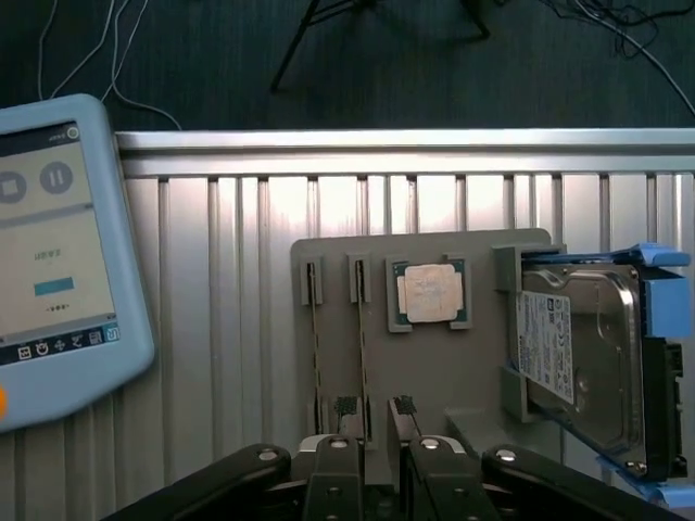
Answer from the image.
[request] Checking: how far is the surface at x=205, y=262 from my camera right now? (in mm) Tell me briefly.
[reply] Looks like 342 millimetres.
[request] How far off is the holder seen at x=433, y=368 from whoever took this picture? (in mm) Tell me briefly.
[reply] 336 millimetres or so.
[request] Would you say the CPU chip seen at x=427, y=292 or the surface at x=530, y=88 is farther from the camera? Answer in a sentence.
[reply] That's the surface at x=530, y=88.
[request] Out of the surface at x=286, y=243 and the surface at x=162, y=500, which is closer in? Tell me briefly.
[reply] the surface at x=162, y=500
